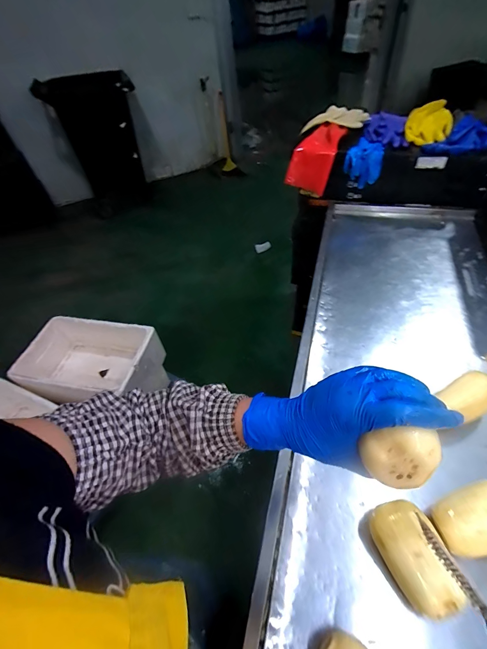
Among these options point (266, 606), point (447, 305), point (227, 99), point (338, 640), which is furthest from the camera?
point (227, 99)

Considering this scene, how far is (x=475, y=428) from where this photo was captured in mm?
571

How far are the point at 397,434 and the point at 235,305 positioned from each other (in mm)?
1744

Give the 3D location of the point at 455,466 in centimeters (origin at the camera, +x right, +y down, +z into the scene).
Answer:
(37.8, 25.2, 54.1)

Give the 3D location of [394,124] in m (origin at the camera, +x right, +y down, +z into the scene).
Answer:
(0.499, -0.661, 1.002)

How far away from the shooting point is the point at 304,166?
3.389 ft

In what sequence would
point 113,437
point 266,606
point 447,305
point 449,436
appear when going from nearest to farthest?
1. point 113,437
2. point 266,606
3. point 449,436
4. point 447,305

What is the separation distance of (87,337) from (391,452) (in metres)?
1.35

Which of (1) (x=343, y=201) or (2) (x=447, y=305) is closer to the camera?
(2) (x=447, y=305)

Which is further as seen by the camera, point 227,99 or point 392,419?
point 227,99

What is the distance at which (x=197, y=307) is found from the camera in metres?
2.03

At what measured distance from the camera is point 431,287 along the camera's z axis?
0.80 metres

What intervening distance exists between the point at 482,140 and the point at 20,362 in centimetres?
172.5

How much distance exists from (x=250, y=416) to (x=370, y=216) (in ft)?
3.11

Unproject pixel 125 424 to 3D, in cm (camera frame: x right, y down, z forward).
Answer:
(-12.5, 10.6, 32.2)

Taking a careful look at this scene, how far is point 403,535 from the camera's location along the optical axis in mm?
428

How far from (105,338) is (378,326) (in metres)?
1.10

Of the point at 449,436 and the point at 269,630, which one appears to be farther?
the point at 449,436

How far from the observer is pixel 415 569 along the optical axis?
407mm

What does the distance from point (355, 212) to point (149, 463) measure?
100.6 centimetres

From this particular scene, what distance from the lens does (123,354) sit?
1.37 m

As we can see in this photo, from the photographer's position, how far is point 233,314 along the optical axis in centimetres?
200.6

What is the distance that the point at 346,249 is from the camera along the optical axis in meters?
0.92
